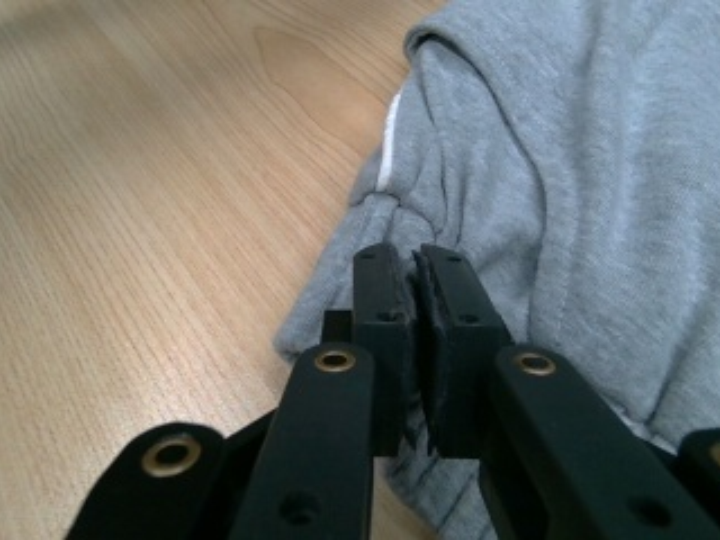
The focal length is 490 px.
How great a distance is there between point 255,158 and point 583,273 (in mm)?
105

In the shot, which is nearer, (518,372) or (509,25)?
(518,372)

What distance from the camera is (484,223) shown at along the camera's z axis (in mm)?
104

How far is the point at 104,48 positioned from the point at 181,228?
0.324 ft

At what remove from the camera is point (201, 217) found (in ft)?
0.48

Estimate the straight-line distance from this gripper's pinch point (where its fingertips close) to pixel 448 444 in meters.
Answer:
0.04

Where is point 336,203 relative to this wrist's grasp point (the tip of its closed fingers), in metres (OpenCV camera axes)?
(-0.017, -0.026, 0.033)

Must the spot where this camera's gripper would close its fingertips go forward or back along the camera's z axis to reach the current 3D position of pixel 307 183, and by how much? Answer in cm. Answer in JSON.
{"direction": "forward", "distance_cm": 3.7}

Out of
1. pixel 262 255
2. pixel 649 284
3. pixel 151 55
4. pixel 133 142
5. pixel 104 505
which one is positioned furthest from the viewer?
pixel 151 55

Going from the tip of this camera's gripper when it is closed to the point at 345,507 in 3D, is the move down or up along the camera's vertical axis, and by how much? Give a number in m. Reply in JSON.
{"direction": "down", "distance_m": 0.017}

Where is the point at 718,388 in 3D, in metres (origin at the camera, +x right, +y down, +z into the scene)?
(0.060, 0.020, 0.081)

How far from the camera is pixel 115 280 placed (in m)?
0.14

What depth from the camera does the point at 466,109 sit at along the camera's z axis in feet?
0.44

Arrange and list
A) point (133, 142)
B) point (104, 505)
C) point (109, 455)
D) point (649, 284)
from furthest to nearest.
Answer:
point (133, 142) → point (109, 455) → point (649, 284) → point (104, 505)

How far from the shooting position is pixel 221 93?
0.566 feet

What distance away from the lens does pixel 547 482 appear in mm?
54

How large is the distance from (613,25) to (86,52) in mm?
189

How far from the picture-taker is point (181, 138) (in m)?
0.16

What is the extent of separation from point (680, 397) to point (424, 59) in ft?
0.37

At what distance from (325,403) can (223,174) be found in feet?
0.36

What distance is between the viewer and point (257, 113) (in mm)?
166

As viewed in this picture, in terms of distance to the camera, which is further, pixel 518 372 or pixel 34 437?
pixel 34 437

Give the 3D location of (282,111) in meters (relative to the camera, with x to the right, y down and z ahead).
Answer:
(-0.026, -0.054, 0.166)

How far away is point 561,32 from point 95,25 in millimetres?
178

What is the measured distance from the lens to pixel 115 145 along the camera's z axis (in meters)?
0.16

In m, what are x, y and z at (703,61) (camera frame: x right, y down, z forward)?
(0.103, -0.062, 0.144)

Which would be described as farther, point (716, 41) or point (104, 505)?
point (716, 41)
